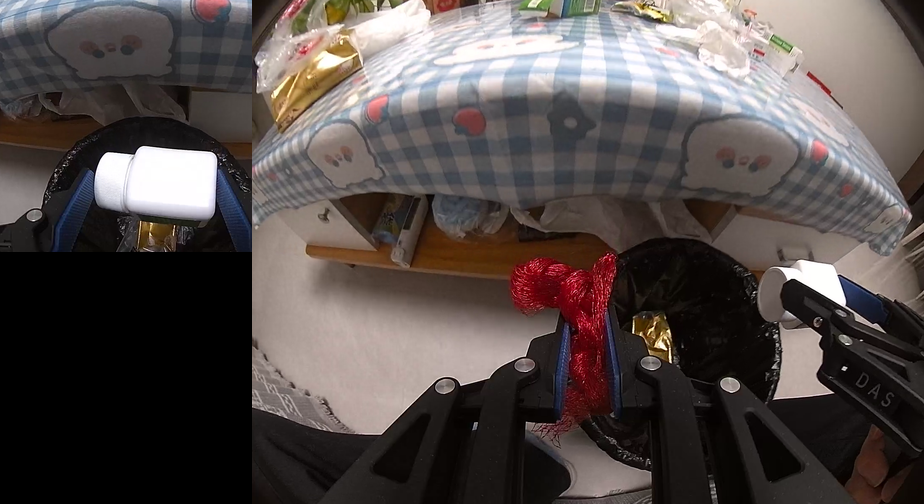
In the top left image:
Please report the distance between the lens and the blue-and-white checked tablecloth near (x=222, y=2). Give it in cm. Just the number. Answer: 11.6
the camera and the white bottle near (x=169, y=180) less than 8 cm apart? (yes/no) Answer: no
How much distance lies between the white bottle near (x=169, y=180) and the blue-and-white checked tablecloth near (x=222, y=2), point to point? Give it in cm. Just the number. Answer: 11.5
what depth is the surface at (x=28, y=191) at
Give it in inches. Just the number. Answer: 22.8
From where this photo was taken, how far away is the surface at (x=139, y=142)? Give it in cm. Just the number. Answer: 33.7
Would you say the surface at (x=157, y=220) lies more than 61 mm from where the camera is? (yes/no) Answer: yes
